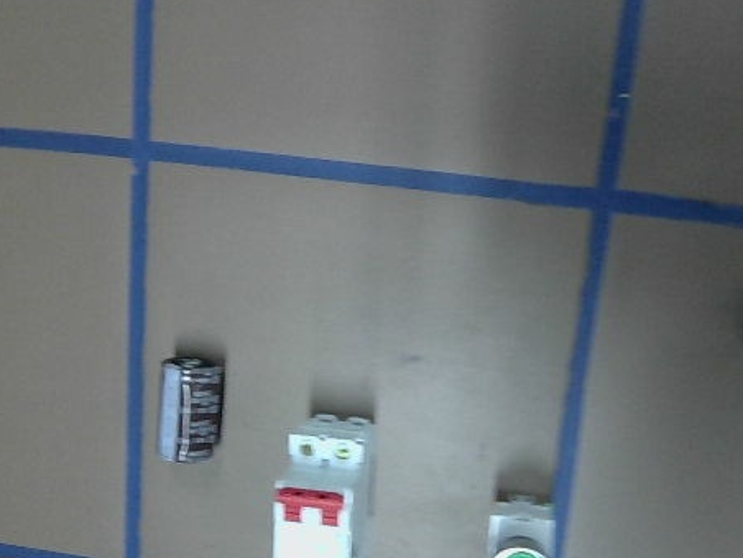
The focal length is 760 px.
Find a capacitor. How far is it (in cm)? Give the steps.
Location: (193, 382)
Edge pixels: (188, 462), (193, 357)
Size in pixels = sqrt((193 - 188)^2 + (462 - 357)^2) = 105 px
Real size ≈ 5.9 cm
Depth = focal length * real size / size in pixels = 760 * 5.9 / 105 = 42.7 cm
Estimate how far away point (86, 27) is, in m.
0.398
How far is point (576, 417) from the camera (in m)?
0.407
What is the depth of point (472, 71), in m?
0.379
